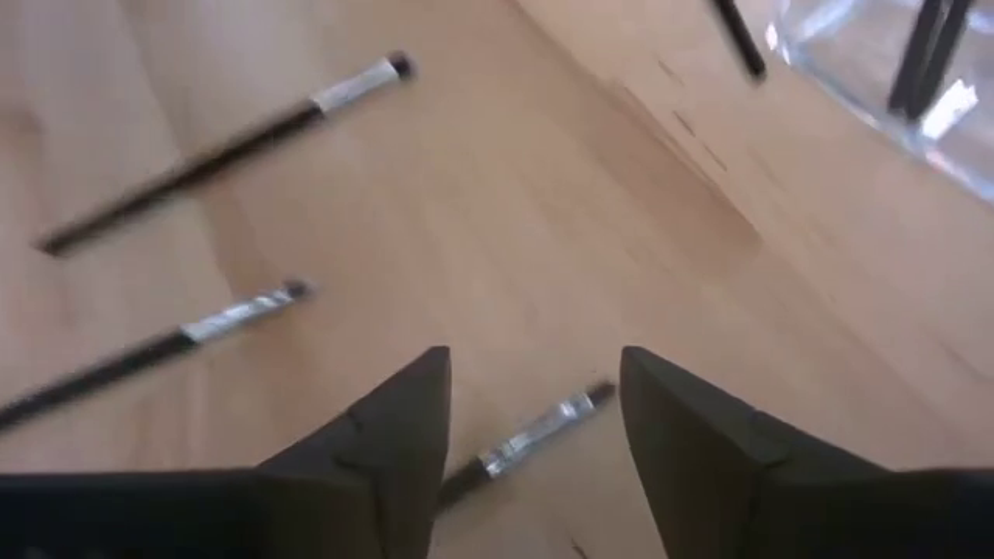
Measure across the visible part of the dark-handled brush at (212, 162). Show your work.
Physical size ≈ 14.4 cm
Endpoints: (44, 249), (409, 61)
Apparent size = √((409 - 44)² + (249 - 61)²) = 411 px
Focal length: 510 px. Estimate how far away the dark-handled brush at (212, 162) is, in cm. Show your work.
Distance from the camera = focal length · physical size / apparent size = 510 · 14.4 / 411 = 17.9 cm
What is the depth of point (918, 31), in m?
0.135
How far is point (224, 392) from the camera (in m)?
0.143
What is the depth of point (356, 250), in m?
0.156
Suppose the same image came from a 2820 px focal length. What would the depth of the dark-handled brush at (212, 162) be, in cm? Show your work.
Distance from the camera = focal length · physical size / apparent size = 2820 · 14.4 / 411 = 98.8 cm
